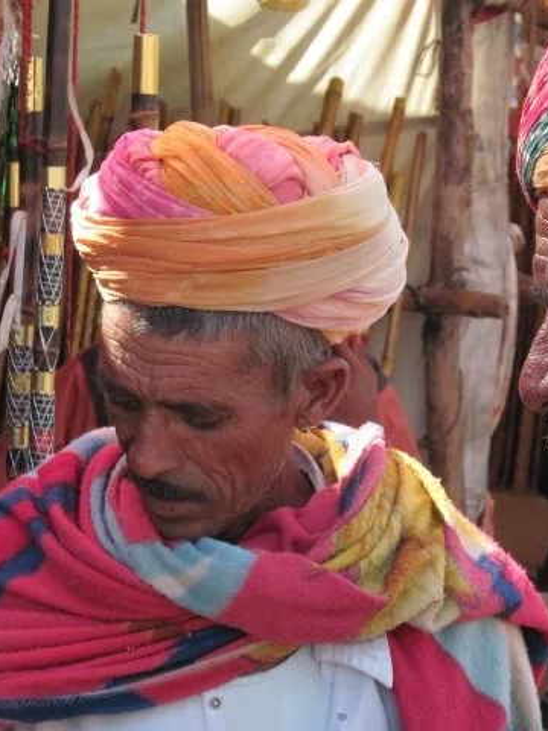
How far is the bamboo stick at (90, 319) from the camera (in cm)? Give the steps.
Endpoints: (93, 280), (80, 349)
Physical size ≈ 22.1 cm
Size in pixels = √((93 − 80)² + (349 − 280)²) = 70 px
Focal length ≈ 1230 px
Depth = focal length × physical size ÷ size in pixels = 1230 × 22.1 ÷ 70 = 388.3 cm
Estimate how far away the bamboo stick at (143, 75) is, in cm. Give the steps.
Endpoints: (144, 32), (144, 128)
Physical size ≈ 19.9 cm
Size in pixels = 128 − 32 = 96 px
Depth = focal length × physical size ÷ size in pixels = 1230 × 19.9 ÷ 96 = 255.0 cm
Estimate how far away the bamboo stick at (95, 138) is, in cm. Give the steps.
Endpoints: (93, 99), (97, 167)
Physical size ≈ 22.1 cm
Size in pixels = √((97 − 93)² + (167 − 99)²) = 68 px
Depth = focal length × physical size ÷ size in pixels = 1230 × 22.1 ÷ 68 = 399.8 cm
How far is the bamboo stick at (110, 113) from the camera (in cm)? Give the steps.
Endpoints: (116, 67), (100, 159)
Physical size ≈ 30.7 cm
Size in pixels = √((116 − 100)² + (159 − 67)²) = 93 px
Depth = focal length × physical size ÷ size in pixels = 1230 × 30.7 ÷ 93 = 406.0 cm
